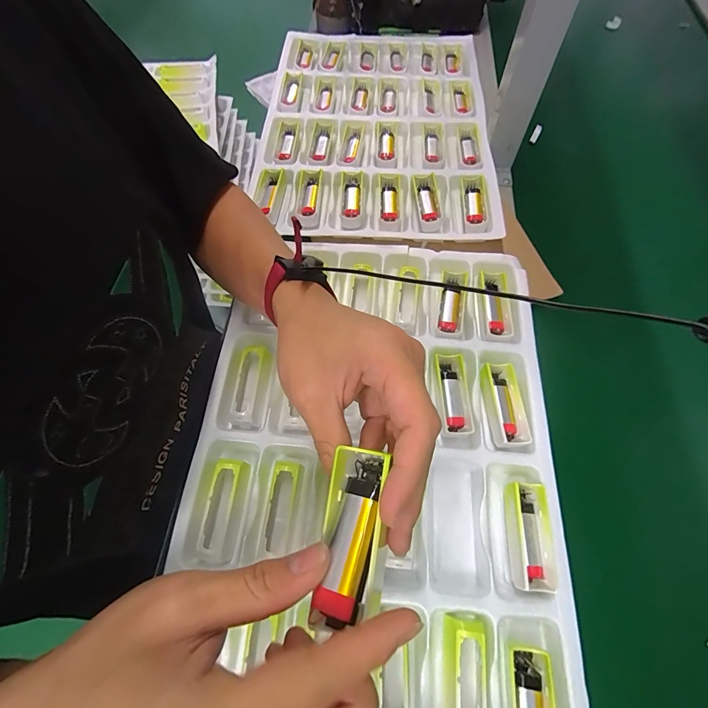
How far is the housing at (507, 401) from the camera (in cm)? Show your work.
Endpoints: (492, 363), (514, 447)
Physical span ≈ 8.3 cm
Span in the image = √((514 - 492)² + (447 - 363)²) = 87 px
Focal length ≈ 370 px
Depth = focal length × physical span / span in the image = 370 × 8.3 / 87 = 35.3 cm
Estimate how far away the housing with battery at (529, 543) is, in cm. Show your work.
Endpoints: (523, 482), (534, 591)
Physical span ≈ 9.0 cm
Span in the image = √((534 - 523)² + (591 - 482)²) = 110 px
Depth = focal length × physical span / span in the image = 370 × 9.0 / 110 = 30.3 cm
